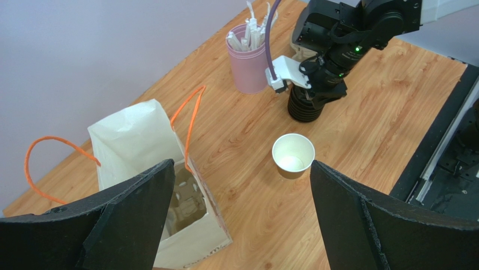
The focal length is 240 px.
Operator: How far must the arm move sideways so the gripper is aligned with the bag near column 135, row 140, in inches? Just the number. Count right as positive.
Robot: -7.5
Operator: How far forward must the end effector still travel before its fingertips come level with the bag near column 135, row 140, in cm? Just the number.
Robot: 19.0
